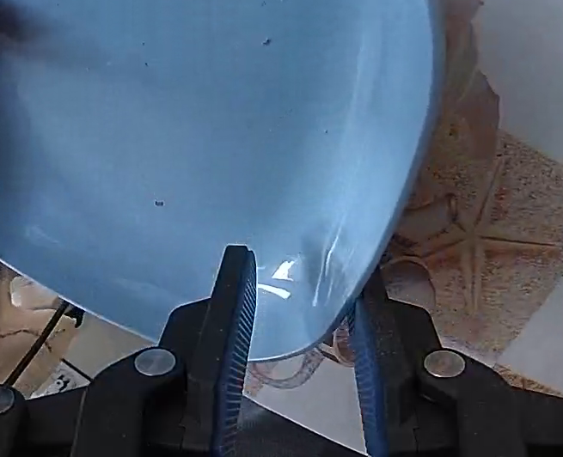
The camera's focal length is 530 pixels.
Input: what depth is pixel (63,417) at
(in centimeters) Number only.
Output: 7.5
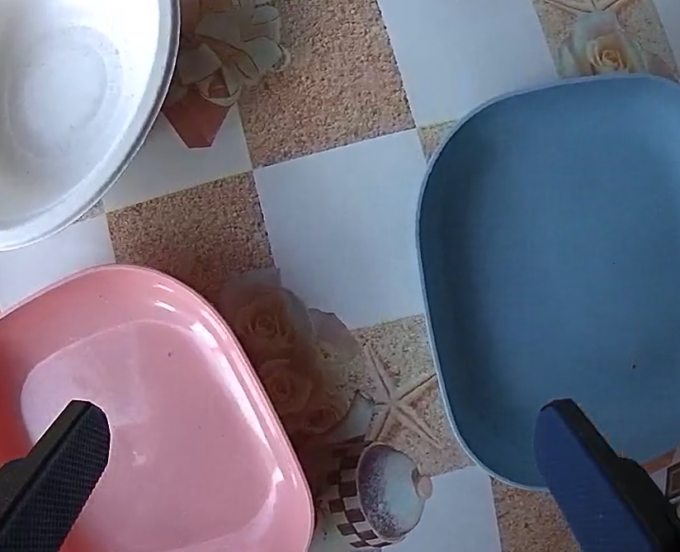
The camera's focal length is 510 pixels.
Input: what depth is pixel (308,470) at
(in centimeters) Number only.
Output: 18.9
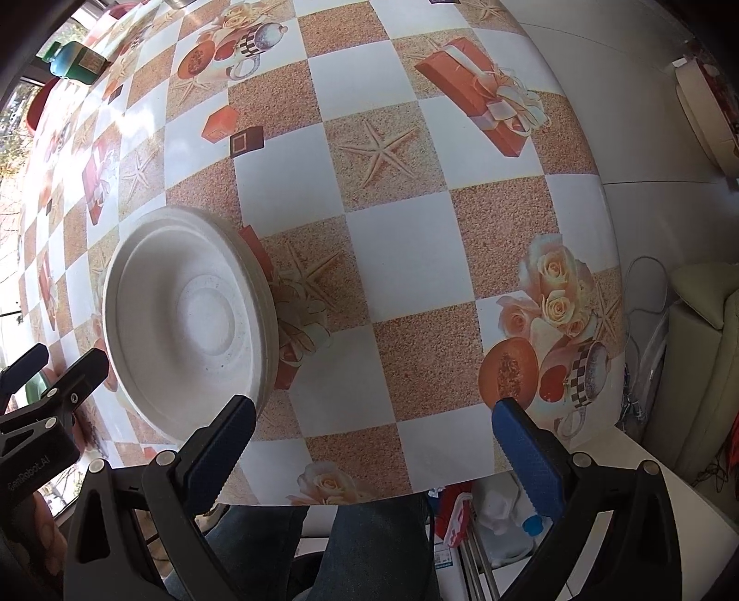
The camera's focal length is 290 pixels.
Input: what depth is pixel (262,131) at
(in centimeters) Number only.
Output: 14.8
